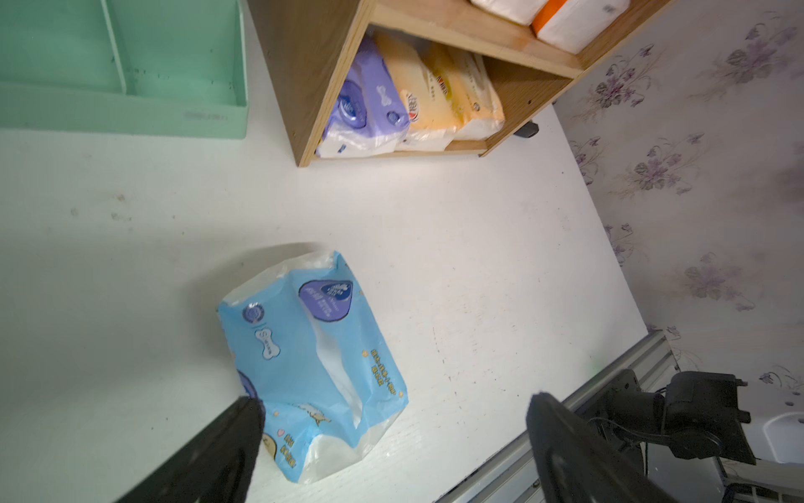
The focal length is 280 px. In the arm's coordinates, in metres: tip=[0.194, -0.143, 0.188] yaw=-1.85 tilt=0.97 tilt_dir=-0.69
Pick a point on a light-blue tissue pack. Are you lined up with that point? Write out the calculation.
Light-blue tissue pack: at (314, 362)
Spot straight below the gripper: (306, 389)
Gap right in the picture ≈ 0.004 m
Gap up in the picture ≈ 0.017 m
Picture right, in the arm's axes = (cos(yaw), sin(yaw)) = (cos(-1.85), sin(-1.85)) = (-0.276, -0.961)
Picture up, in the arm's axes = (-sin(yaw), cos(yaw)) = (0.961, -0.276)
Move = gap right · picture right + gap up · picture up = 0.004 · (-0.276, -0.961) + 0.017 · (0.961, -0.276) = (0.015, -0.009) m
New position = tip + move = (0.194, -0.143) + (0.015, -0.009) = (0.209, -0.152) m
Length of the move = √(0.015² + (-0.009)²) = 0.017 m
Lined up (within 0.02 m)? 0.017 < 0.02, so yes
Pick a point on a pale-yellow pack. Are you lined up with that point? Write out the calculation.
Pale-yellow pack: at (434, 121)
Spot straight below the gripper: (306, 389)
Gap right in the picture ≈ 0.117 m
Gap up in the picture ≈ 0.276 m
Picture right, in the arm's axes = (cos(yaw), sin(yaw)) = (cos(-1.85), sin(-1.85)) = (-0.276, -0.961)
Picture up, in the arm's axes = (-sin(yaw), cos(yaw)) = (0.961, -0.276)
Move = gap right · picture right + gap up · picture up = 0.117 · (-0.276, -0.961) + 0.276 · (0.961, -0.276) = (0.233, -0.189) m
New position = tip + move = (0.194, -0.143) + (0.233, -0.189) = (0.427, -0.332) m
Length of the move = √(0.233² + (-0.189)²) = 0.300 m
Lined up (within 0.02 m)? 0.300 ≥ 0.02, so no
